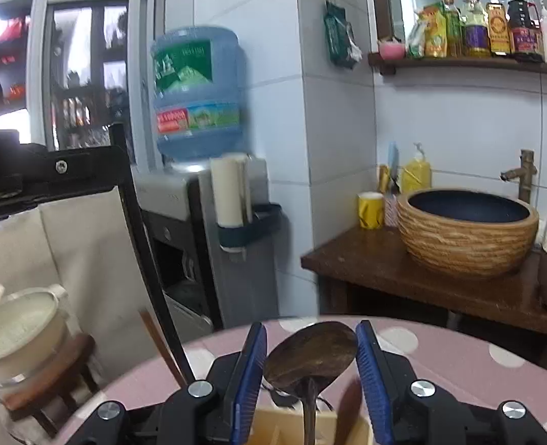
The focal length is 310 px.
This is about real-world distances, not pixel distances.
Any idea how far point (181, 289) is from point (462, 119)?
Answer: 110.1 cm.
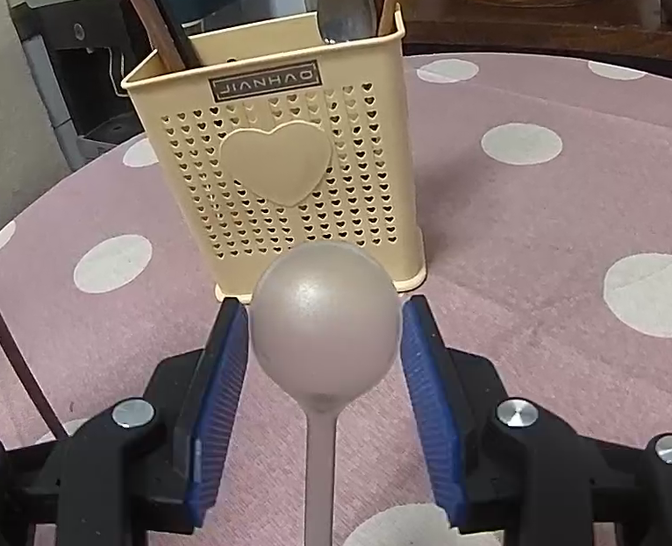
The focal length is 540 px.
Any idea how far point (303, 71) is from point (409, 504)?
Answer: 19.8 cm.
